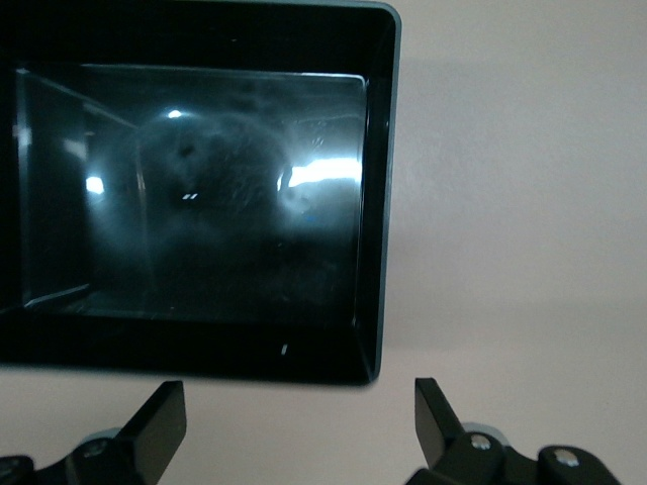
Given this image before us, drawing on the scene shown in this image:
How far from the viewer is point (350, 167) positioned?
1.137 ft

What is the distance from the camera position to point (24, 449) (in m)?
0.378

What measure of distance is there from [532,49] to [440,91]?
0.283 ft

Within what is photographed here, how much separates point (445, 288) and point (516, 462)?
0.857ft

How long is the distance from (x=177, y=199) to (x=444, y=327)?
10.61 inches

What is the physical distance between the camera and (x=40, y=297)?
14.18 inches

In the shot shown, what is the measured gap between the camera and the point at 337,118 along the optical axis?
13.48 inches

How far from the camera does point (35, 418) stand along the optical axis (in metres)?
0.375

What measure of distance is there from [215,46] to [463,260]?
0.274 metres

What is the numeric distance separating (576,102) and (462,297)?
197 mm

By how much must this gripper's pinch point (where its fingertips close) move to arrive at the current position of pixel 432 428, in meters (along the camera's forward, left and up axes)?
(-0.040, -0.045, 0.001)

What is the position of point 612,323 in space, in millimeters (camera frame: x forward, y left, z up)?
(356, -263, -73)

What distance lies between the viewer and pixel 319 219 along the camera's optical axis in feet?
1.154

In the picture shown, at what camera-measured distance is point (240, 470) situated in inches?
14.83

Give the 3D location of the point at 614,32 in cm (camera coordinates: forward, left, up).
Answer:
(33.2, -24.6, 18.1)

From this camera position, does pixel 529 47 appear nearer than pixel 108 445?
No

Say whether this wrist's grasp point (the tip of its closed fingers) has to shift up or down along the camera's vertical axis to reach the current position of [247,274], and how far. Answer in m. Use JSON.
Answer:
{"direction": "up", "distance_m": 0.032}

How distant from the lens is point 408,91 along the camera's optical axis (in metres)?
0.339

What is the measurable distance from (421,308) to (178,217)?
235 mm

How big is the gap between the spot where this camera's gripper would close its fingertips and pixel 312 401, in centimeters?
22.3

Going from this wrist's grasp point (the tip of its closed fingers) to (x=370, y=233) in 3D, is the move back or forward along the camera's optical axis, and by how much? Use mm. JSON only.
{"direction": "forward", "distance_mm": 143}

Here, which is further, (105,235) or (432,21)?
(105,235)

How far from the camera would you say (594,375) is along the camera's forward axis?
361mm

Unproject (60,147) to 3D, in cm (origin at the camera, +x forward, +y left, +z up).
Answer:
(34.7, 23.8, 8.7)

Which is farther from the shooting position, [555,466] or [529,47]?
[529,47]
